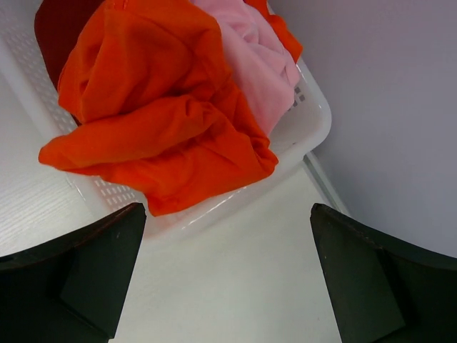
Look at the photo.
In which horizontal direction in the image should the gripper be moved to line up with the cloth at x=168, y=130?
Left
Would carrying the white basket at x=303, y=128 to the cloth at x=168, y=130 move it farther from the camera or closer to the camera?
Closer
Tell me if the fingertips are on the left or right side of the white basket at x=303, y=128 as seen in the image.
Left
